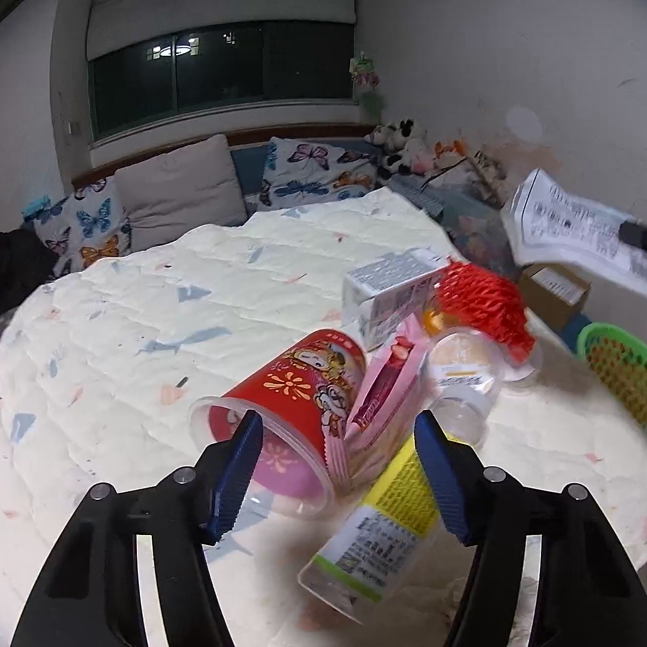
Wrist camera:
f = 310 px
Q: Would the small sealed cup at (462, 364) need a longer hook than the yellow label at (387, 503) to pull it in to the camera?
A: yes
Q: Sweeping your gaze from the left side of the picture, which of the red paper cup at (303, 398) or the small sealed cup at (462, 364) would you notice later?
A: the small sealed cup
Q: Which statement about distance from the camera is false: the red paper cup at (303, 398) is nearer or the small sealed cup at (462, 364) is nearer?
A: the small sealed cup is nearer
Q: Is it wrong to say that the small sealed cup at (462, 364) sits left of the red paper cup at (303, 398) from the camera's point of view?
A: yes
